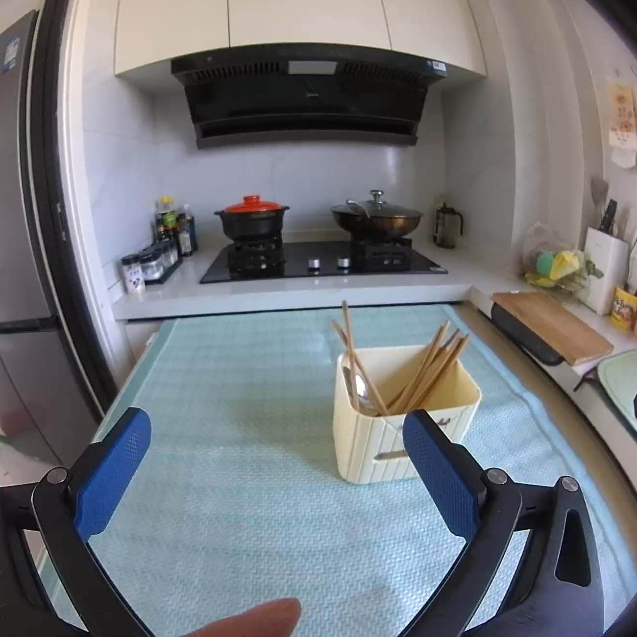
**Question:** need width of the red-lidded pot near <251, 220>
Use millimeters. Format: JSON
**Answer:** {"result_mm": 197}

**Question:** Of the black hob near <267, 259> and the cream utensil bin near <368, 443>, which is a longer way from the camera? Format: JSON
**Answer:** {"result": "black hob"}

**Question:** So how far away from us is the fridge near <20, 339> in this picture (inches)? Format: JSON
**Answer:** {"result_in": 29.3}

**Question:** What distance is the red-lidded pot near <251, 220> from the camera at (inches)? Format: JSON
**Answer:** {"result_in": 34.7}

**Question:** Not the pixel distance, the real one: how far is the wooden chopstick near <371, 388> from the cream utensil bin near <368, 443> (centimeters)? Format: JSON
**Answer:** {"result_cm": 9.0}

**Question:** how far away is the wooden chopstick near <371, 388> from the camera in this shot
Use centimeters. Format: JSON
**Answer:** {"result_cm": 36.2}

